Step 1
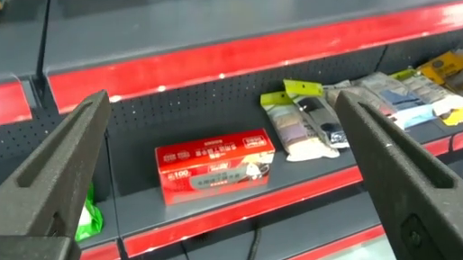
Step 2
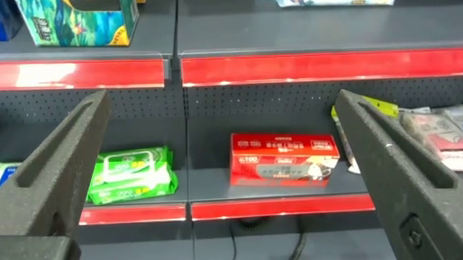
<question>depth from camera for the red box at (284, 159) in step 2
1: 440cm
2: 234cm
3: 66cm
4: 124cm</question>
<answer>3: 66cm</answer>
